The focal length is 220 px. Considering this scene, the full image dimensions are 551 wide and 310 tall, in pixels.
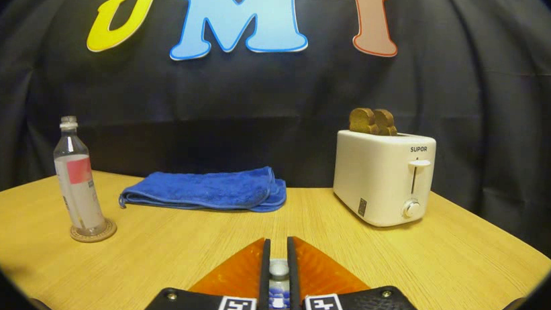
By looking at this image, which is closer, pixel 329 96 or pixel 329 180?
pixel 329 96

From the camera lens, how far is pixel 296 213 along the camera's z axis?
38.9cm

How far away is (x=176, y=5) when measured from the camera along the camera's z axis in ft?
1.374

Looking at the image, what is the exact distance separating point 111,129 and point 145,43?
30.0 centimetres

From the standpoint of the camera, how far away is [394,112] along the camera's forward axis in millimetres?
499

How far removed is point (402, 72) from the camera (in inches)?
18.87

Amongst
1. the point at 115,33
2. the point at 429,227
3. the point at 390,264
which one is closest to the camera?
the point at 390,264

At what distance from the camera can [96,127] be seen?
0.493 meters

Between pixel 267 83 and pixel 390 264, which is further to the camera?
pixel 267 83

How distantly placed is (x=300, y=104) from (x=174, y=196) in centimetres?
35.9

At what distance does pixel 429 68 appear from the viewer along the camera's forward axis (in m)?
0.459

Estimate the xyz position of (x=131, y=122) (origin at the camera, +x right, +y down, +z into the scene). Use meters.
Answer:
(-0.393, -0.097, 0.486)

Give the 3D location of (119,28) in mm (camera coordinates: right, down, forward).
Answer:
(-471, -424, 403)

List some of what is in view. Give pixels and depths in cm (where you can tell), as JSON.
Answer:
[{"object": "water bottle", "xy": [76, 182]}, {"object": "lid knob", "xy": [279, 267], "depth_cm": 10.7}]

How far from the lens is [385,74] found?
480 millimetres

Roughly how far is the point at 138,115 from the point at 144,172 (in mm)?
187

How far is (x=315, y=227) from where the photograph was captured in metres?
0.332

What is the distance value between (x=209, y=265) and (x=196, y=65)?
47.6 centimetres
